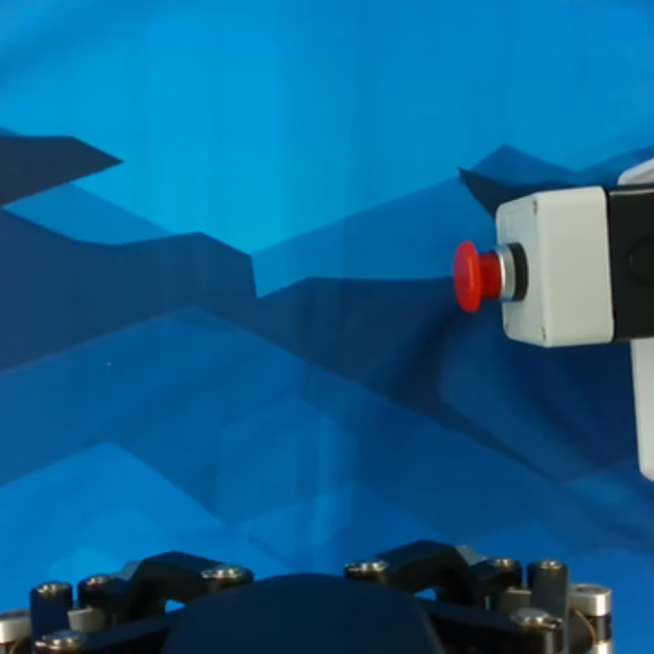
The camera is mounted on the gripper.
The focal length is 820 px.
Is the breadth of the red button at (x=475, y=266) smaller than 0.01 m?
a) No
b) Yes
a) No
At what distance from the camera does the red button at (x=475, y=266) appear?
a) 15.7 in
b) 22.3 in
a) 15.7 in
